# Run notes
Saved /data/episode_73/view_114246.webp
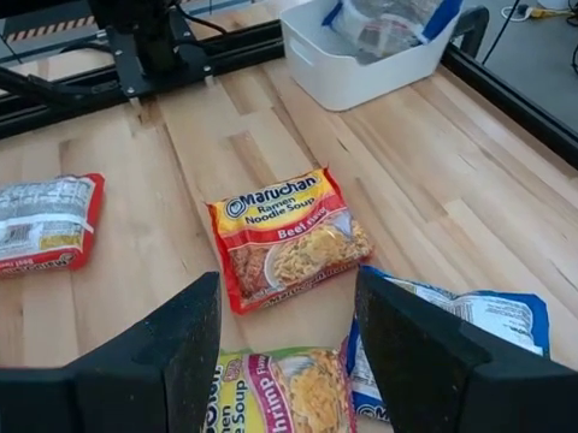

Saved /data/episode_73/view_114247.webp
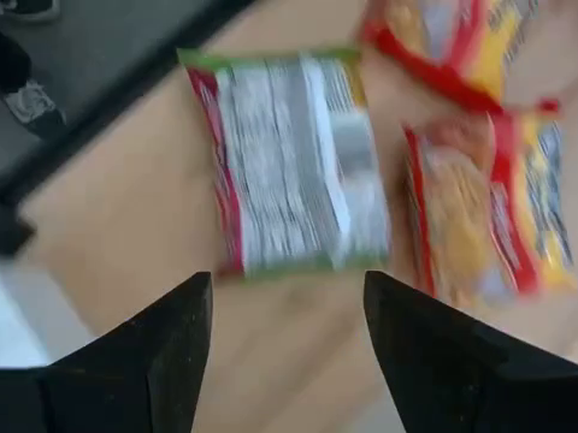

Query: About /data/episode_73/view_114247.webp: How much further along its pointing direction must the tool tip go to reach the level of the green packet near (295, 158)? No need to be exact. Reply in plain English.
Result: 11 cm in the pointing direction.
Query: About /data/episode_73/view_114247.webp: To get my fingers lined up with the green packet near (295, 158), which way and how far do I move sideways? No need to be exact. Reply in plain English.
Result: Just about 1 cm right.
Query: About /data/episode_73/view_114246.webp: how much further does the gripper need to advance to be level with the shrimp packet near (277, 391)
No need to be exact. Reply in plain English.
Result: The shrimp packet near (277, 391) is 11 cm ahead.
